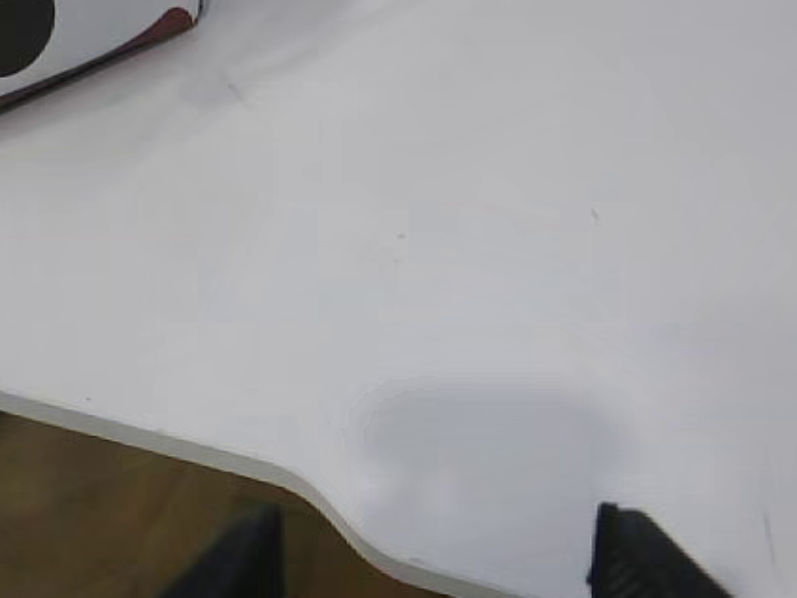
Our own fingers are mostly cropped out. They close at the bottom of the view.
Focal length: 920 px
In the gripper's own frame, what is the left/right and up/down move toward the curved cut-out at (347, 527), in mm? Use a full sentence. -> In the end effector's frame, pointing the fingers straight at the curved cut-out at (347, 527) calls for a shift of 29mm left and 119mm down.
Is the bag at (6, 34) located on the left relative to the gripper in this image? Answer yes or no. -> yes
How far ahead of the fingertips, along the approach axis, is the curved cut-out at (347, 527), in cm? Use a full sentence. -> The forward offset of the curved cut-out at (347, 527) from the gripper's fingertips along the tool axis is 19.1cm.
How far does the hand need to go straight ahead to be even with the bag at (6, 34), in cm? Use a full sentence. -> The axial distance from the jaws to the bag at (6, 34) is 36.2cm.
